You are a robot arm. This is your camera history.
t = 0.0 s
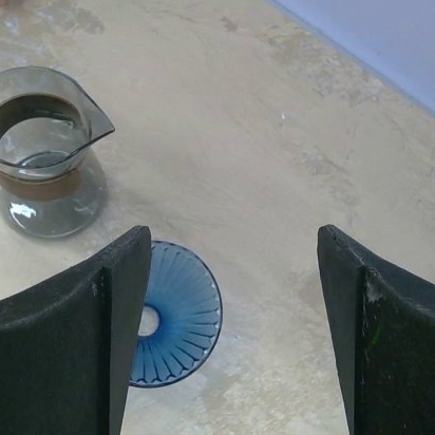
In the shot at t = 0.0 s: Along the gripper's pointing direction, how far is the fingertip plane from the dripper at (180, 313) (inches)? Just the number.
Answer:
1.9
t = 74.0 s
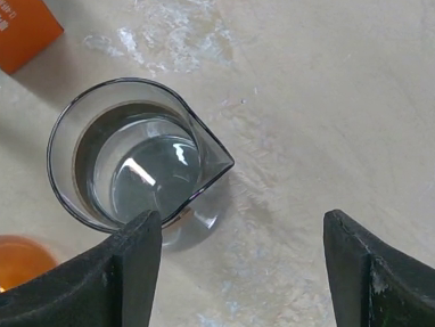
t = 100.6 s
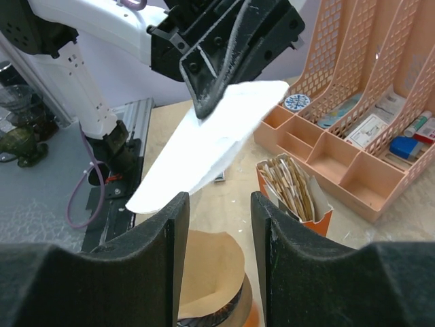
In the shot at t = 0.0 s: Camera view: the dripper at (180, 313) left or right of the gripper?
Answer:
left
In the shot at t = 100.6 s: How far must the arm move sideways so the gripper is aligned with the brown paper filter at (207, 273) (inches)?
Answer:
left: 0.5
